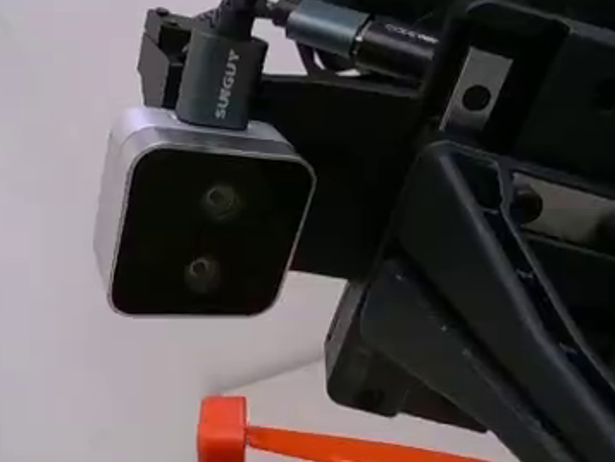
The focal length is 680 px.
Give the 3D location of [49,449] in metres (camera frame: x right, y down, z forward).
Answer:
(-0.236, 0.199, 0.584)

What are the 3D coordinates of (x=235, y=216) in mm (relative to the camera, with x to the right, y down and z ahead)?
(-16, -3, 148)

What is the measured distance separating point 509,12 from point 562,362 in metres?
0.078

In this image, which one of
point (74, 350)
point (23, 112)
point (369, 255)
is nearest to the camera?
point (369, 255)

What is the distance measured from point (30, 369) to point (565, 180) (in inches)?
22.60

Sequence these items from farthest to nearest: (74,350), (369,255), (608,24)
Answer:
1. (74,350)
2. (608,24)
3. (369,255)

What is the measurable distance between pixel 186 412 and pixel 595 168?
0.834m

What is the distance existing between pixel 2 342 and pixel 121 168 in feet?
1.689

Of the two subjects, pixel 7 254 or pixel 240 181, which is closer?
pixel 240 181

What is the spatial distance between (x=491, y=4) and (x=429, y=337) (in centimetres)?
7.1

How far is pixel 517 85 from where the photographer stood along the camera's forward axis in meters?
0.154

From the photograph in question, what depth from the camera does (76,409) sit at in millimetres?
654

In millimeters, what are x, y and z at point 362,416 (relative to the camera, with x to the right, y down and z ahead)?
(70, 239, 867)

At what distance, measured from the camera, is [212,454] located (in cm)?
7.7

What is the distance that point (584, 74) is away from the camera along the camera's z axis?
0.487 feet

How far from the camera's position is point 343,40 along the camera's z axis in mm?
184

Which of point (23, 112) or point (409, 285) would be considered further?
point (23, 112)

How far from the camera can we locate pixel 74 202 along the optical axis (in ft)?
2.710

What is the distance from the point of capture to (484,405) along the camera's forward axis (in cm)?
11.7

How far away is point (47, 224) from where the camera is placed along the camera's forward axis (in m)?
0.737

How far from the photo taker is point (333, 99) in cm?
16.1

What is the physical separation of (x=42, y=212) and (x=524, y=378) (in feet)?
2.339

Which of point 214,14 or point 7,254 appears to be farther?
point 7,254
